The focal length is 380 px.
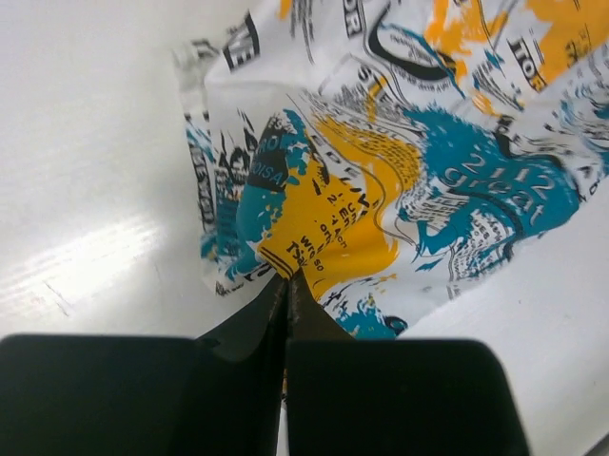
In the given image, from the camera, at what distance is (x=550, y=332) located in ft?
1.033

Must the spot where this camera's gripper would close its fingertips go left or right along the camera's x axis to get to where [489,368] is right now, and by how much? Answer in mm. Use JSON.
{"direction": "right", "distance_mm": 23}

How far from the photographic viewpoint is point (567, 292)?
1.050 feet

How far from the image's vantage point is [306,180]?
0.158 m

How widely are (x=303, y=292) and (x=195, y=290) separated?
0.417 ft

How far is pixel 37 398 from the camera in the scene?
0.101 feet

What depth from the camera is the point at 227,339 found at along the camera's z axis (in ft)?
0.256

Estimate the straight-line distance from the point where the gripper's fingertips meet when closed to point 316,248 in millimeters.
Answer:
17

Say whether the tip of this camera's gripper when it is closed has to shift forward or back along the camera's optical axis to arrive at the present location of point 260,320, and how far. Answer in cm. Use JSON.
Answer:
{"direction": "back", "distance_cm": 5.9}

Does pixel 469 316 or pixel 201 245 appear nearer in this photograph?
pixel 201 245

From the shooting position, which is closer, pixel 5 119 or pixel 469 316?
pixel 5 119

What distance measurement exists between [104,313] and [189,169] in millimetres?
94

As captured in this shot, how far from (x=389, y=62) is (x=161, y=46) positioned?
0.462ft

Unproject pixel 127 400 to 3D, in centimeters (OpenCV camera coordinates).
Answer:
(-1.5, 1.4, 3.1)

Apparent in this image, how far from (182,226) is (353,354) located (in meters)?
0.201

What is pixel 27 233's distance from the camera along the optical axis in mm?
195

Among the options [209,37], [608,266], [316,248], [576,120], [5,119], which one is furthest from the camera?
[608,266]

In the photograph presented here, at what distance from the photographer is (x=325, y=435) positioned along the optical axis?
0.096ft

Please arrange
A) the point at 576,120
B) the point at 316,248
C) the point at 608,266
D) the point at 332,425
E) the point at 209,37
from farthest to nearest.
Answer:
the point at 608,266 > the point at 576,120 > the point at 209,37 > the point at 316,248 > the point at 332,425

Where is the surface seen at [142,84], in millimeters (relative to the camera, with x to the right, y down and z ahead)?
(-92, -83, 210)

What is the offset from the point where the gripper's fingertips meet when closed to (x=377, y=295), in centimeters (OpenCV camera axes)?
(5.0, 2.2, 7.6)

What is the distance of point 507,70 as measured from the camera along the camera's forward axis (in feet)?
0.895

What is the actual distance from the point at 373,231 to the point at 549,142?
18.0 cm

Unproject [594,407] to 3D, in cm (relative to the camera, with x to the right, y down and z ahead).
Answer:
(26.1, 15.8, 33.4)

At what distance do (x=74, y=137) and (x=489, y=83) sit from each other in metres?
0.274

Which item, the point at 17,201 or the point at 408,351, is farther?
the point at 17,201

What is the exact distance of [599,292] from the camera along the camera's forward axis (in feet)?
1.090
